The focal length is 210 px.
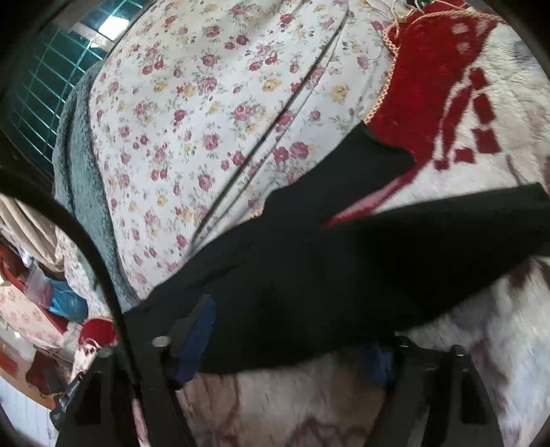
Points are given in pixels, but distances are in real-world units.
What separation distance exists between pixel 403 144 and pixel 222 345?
264mm

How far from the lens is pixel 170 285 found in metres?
0.321

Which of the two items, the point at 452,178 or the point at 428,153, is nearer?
the point at 452,178

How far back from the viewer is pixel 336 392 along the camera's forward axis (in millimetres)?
91

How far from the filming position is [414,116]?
0.168 metres

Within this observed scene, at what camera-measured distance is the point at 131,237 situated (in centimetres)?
39.0

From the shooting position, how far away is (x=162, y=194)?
0.333 meters

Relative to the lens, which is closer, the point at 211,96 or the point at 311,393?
the point at 311,393

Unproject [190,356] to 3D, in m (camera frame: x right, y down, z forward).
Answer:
(-0.037, 0.048, 0.076)

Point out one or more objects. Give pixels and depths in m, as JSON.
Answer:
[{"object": "rose-print sheet", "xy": [213, 113], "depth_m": 0.276}]

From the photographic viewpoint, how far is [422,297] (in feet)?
0.276

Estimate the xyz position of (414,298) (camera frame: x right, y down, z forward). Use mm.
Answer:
(68, 27, 87)

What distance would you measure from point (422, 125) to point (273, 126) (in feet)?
0.613

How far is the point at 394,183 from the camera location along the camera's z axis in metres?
0.165

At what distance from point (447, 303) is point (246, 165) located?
0.909 ft

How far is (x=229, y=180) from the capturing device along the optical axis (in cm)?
28.9

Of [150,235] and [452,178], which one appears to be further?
[150,235]

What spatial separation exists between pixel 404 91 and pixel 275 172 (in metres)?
0.208
